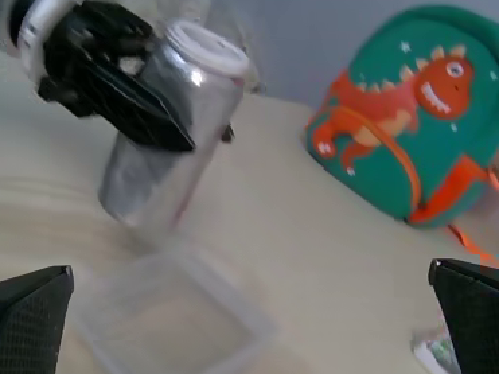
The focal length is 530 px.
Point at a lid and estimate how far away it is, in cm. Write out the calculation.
Location: (197, 43)
Endpoints: (169, 28), (246, 71)
Apparent span = √((246 − 169)² + (71 − 28)²) = 88 px
Real span ≈ 5.1 cm
Distance = focal length × real span / apparent span = 530 × 5.1 / 88 = 30.7 cm
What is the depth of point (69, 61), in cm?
30.0
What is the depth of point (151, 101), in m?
0.294
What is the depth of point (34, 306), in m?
0.082
